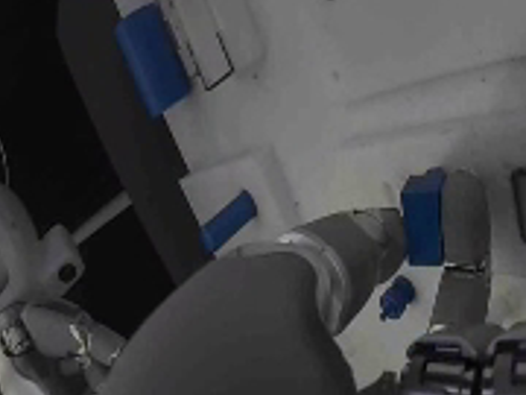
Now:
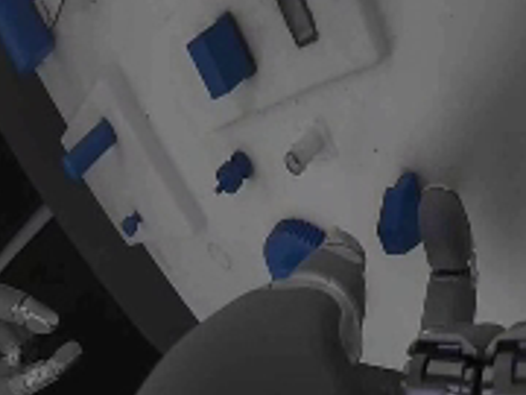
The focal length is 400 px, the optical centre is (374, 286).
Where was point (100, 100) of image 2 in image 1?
[246, 175]
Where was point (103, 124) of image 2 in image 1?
[244, 196]
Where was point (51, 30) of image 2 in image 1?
[195, 86]
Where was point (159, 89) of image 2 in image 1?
[321, 189]
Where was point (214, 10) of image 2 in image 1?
[430, 167]
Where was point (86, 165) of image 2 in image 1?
[223, 239]
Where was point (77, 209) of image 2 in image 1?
[173, 231]
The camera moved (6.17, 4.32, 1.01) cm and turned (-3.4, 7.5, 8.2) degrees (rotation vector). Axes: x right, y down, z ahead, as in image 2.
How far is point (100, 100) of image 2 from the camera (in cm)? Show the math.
In image 1: (246, 175)
Lens distortion: too large to triangulate
Depth by eye ≈ 22.3 cm
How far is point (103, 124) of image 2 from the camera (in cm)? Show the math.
In image 1: (244, 196)
Lens distortion: too large to triangulate
Depth by eye ≈ 23.0 cm
